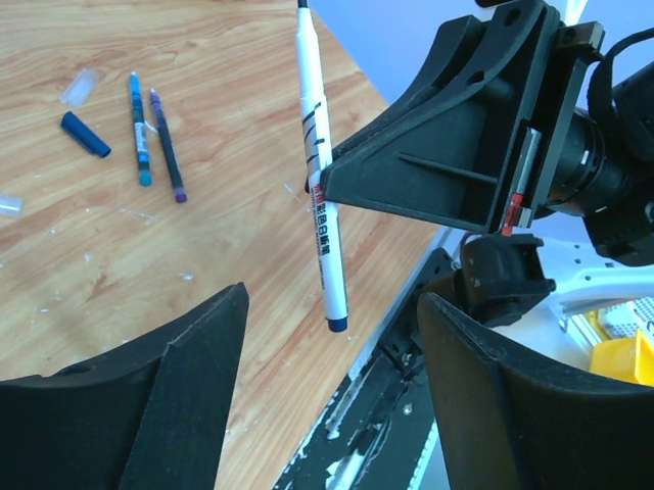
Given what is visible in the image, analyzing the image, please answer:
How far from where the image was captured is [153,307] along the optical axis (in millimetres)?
309

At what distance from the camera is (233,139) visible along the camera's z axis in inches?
16.61

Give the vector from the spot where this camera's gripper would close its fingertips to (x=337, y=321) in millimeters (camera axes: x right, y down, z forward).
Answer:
(3, 13, 22)

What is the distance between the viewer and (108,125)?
344 mm

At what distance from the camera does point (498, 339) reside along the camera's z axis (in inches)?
3.77

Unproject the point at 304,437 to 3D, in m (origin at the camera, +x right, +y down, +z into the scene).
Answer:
(-0.025, 0.162, 0.341)

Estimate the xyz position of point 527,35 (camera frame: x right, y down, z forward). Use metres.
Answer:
(0.080, -0.088, 0.163)

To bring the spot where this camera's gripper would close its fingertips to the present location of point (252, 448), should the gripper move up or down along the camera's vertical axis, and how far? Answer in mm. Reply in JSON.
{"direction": "down", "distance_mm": 139}

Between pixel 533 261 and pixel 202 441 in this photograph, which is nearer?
pixel 202 441

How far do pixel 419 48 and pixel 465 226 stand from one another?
547 mm

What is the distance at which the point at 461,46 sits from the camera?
7.36 inches

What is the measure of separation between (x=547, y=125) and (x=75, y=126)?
0.336 m

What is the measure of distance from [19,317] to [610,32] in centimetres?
68.4

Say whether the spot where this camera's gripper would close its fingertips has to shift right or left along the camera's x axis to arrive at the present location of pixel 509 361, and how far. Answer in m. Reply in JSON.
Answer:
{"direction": "right", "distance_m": 0.037}

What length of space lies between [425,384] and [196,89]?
1.325 ft

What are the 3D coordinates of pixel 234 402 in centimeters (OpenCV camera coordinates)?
(-7.9, 12.3, 31.7)

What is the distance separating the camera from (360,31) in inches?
25.74

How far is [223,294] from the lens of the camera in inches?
5.30

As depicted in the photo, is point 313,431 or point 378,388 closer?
point 313,431

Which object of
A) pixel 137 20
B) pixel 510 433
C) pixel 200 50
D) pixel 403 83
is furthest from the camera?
pixel 403 83

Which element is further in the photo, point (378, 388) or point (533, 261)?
point (378, 388)

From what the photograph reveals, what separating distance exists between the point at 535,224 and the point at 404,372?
421 mm

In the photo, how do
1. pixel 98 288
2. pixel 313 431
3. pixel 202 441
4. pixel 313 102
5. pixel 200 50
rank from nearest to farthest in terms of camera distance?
1. pixel 202 441
2. pixel 313 102
3. pixel 98 288
4. pixel 313 431
5. pixel 200 50

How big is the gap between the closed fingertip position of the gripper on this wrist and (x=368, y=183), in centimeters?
4.8

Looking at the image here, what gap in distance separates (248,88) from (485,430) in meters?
0.464

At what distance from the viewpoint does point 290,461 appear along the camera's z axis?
0.326 meters

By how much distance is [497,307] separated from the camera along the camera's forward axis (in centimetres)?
38.4
